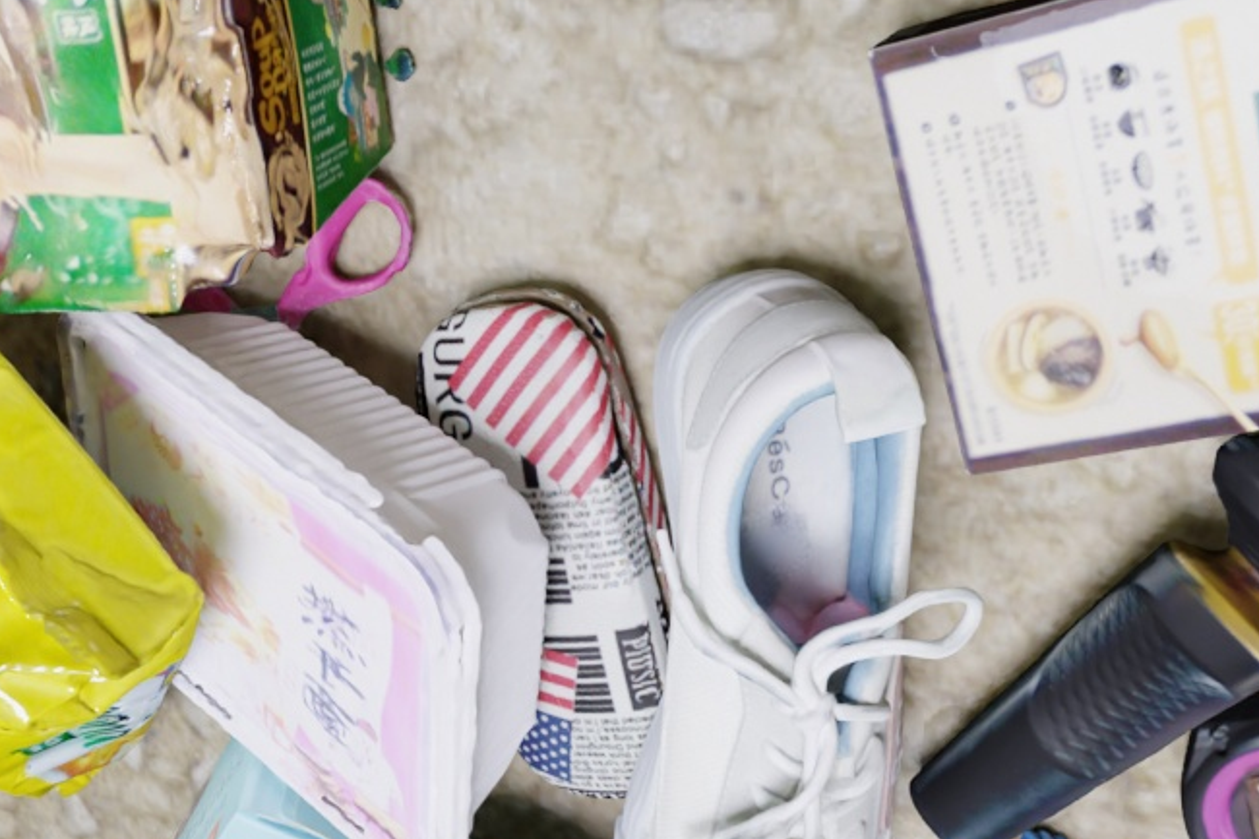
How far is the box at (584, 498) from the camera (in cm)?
54.3
